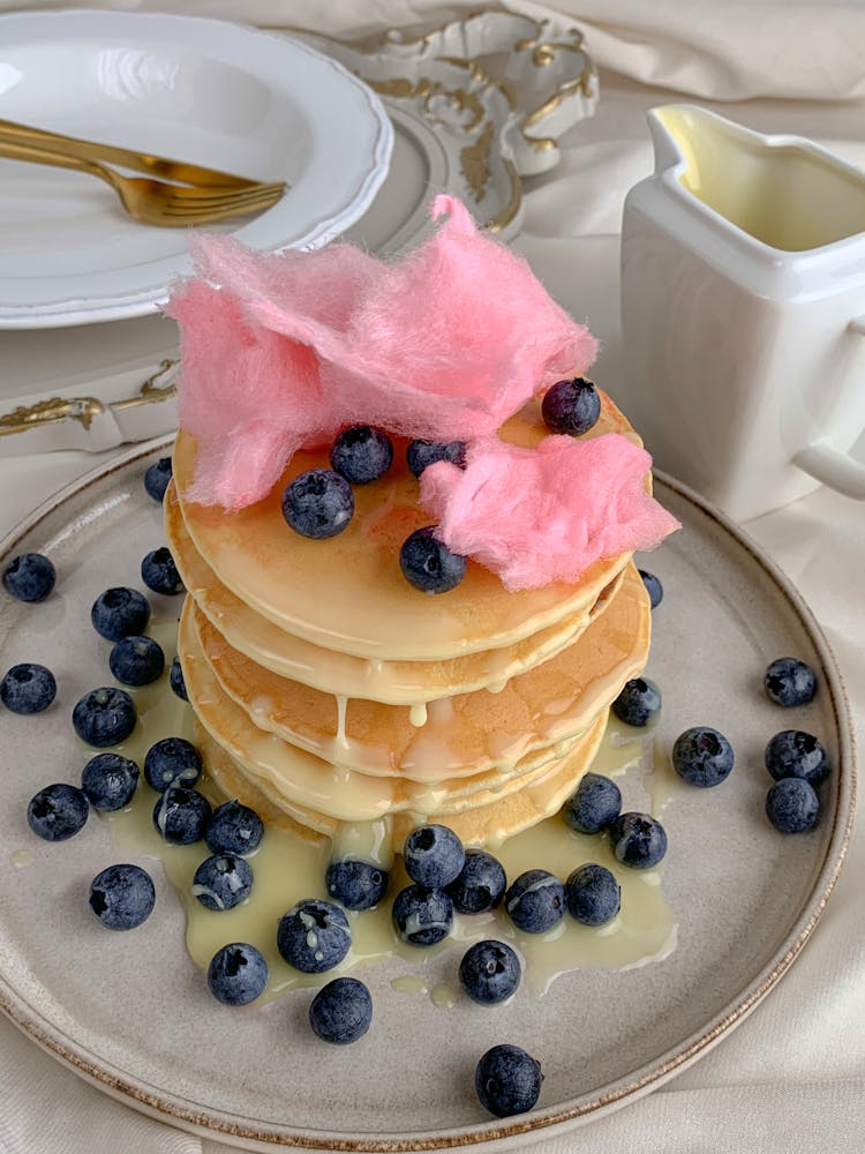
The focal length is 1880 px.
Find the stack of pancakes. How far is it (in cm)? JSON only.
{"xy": [393, 664], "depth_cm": 39.7}
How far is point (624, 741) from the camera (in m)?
0.468
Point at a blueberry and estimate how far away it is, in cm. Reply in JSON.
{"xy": [314, 936], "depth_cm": 41.0}
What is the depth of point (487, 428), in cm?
39.1
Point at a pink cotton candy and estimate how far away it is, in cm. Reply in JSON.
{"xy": [360, 349], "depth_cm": 38.0}
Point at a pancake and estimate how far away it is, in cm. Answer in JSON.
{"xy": [449, 719], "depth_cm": 41.7}
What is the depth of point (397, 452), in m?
0.407
